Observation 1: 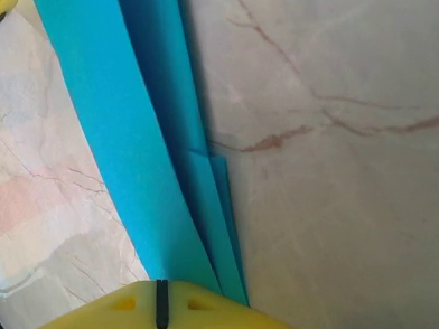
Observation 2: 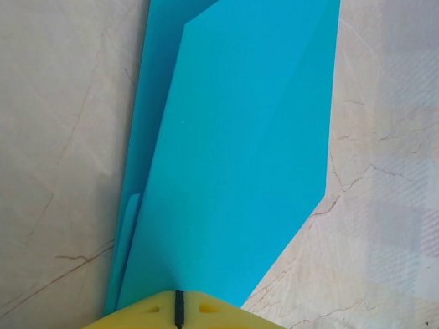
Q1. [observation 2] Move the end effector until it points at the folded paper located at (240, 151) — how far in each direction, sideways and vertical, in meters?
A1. right: 0.019 m and up: 0.037 m

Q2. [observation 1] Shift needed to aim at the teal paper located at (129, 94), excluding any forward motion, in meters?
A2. left: 0.007 m and up: 0.045 m

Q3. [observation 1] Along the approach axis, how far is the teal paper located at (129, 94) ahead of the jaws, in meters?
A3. 0.007 m

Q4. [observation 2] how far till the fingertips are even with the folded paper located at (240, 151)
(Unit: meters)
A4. 0.029 m

